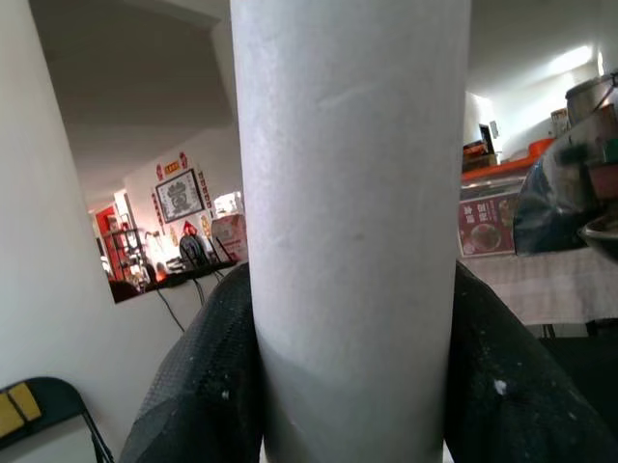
[request] Tell me the distance from the viewpoint to the spot at pixel (559, 314). [millimeters]
[reply] 971 mm
[request] What's the spatial distance between the spot at pixel (559, 314) and the spot at pixel (514, 174) (millimeters)?
[reply] 374 mm
[request] So how far away from us is the spot at pixel (535, 244) in this picture (millimeters)?
[reply] 993 mm
[request] Distance of the spot at pixel (494, 203) from camera < 600 mm?
[reply] No
